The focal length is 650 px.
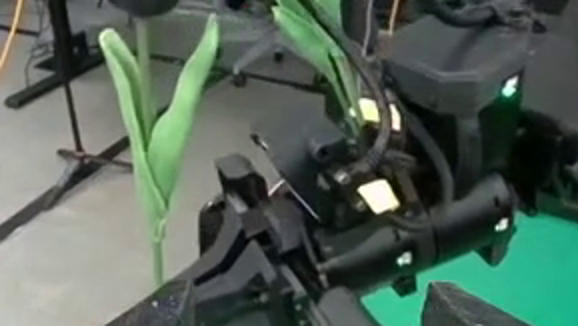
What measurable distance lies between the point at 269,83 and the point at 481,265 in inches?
96.26

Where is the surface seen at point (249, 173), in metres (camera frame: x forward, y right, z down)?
(0.374, -0.024, 0.006)

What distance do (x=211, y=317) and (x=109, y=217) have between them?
1.878m

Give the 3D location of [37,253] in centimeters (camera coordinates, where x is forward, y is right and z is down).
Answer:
(193.1, -77.5, 27.6)

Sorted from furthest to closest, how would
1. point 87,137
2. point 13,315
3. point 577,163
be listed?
point 87,137
point 13,315
point 577,163

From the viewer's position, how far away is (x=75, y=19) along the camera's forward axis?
3.477m

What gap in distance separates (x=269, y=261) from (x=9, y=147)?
96.20 inches

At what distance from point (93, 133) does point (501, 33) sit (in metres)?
2.471

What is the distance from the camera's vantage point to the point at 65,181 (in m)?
2.254

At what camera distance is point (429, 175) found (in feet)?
1.076

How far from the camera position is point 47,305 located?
68.45 inches

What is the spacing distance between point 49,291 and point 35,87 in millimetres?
1406

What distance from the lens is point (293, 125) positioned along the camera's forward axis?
308 millimetres

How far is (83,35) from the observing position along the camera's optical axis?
129.52 inches

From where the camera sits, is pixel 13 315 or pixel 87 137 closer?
pixel 13 315

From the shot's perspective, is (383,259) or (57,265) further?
(57,265)

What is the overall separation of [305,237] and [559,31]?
196 mm

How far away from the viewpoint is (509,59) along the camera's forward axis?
29.3 cm

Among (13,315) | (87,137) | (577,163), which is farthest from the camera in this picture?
(87,137)

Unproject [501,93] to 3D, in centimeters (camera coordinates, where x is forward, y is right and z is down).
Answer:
(30.3, 9.6, -3.2)

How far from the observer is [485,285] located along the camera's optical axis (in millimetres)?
591

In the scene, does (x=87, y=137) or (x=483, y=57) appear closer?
(x=483, y=57)

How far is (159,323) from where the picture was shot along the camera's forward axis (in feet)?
0.279
